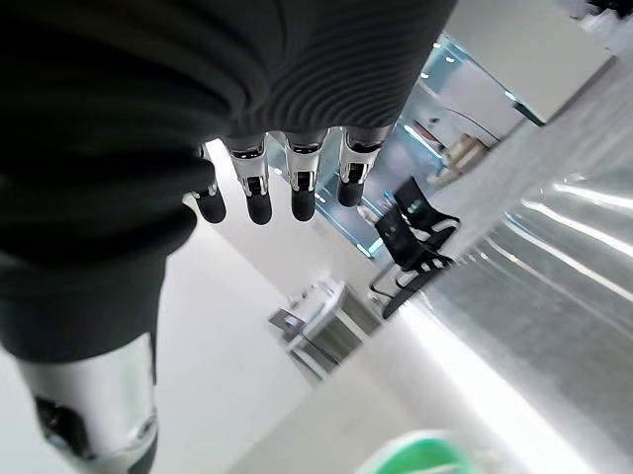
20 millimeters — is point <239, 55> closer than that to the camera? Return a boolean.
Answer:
False
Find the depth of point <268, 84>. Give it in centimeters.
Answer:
6.2 centimeters.
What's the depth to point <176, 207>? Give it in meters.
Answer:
0.055 meters.
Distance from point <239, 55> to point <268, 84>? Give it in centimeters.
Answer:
1.4 centimeters.
